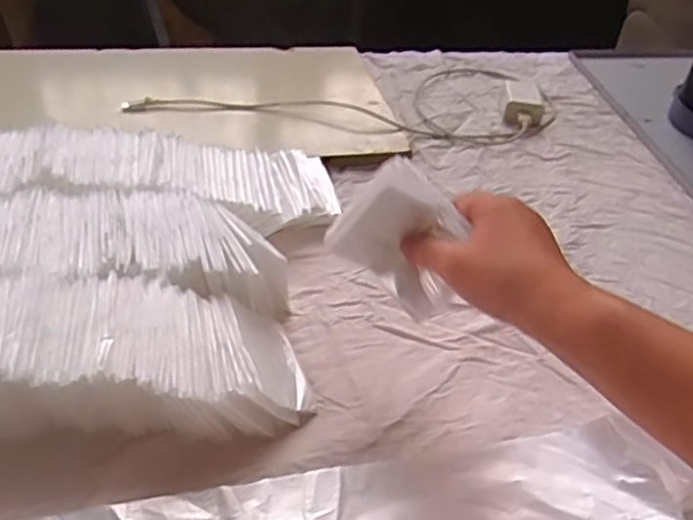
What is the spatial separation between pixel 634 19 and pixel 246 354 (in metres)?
1.16

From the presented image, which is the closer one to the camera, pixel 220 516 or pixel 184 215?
pixel 220 516

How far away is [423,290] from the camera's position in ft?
1.40

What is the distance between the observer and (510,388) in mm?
497

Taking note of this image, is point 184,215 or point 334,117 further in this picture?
point 334,117

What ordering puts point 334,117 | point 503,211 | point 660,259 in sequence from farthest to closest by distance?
point 334,117
point 660,259
point 503,211

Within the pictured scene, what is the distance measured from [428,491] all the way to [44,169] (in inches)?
14.48

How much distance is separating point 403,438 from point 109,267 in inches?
9.02

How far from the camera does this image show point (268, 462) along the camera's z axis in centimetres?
42.9

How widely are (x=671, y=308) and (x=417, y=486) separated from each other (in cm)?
28.7

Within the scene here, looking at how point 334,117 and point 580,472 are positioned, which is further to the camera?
point 334,117

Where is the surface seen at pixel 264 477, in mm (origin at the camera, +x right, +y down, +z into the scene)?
(-51, 136, 422)

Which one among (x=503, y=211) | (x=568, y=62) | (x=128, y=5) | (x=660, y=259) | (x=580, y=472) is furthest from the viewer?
(x=128, y=5)

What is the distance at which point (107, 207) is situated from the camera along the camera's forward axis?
49.9 centimetres

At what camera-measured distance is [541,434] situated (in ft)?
1.52

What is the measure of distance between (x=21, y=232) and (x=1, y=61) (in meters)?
0.39

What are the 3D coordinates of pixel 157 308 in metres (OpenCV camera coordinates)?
(-0.123, 0.032, 0.439)

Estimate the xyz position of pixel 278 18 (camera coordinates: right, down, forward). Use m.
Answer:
(-0.190, -0.671, 1.870)

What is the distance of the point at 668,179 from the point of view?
709 millimetres

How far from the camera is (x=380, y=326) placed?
1.733 feet

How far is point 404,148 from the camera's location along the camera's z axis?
68.9 centimetres

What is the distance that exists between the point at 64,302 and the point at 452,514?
0.909ft

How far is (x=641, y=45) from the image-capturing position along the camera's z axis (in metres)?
1.30
